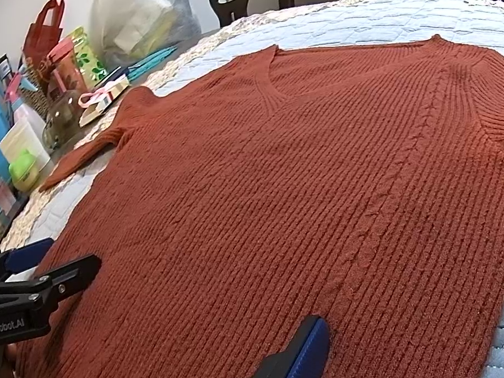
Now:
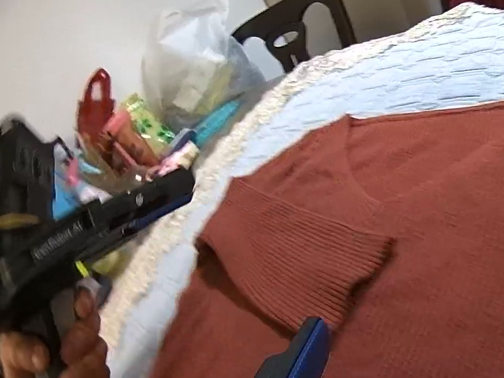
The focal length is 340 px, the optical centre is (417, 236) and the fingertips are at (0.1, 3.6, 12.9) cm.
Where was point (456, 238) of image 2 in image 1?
[351, 114]
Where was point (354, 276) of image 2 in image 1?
[255, 139]
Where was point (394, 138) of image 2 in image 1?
[312, 61]
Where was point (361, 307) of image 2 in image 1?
[256, 156]
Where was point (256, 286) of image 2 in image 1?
[163, 158]
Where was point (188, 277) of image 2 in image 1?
[104, 162]
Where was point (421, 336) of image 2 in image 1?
[306, 170]
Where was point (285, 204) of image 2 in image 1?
[205, 102]
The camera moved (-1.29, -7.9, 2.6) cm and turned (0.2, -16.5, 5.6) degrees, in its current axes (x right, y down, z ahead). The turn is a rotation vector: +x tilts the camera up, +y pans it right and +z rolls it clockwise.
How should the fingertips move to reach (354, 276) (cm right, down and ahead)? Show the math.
Same point in image 1: (255, 139)
Lens distortion: too large to triangulate
Depth ≈ 19.5 cm
Right of the camera = (x - centre x) * depth / focal length = (354 - 417) * 19.5 / 340 = -3.6 cm
Down from the camera = (y - centre y) * depth / focal length = (276 - 236) * 19.5 / 340 = 2.3 cm
Offset = (right, down, depth) - fingertips = (-3.6, 2.3, 19.5) - (0.1, 3.6, 12.9) = (-3.7, -1.3, 6.6) cm
Would the fingertips close on that exact spot? no
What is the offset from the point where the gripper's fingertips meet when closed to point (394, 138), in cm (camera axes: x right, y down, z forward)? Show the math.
Same point in image 1: (312, 61)
Lens distortion: too large to triangulate
Depth ≈ 28.5 cm
Right of the camera ≈ -2.0 cm
Down from the camera ≈ -8.5 cm
Offset = (right, down, depth) - fingertips = (-2.0, -8.5, 28.5) - (0.1, 3.6, 12.9) = (-2.1, -12.1, 15.6) cm
Would the fingertips close on that exact spot? no
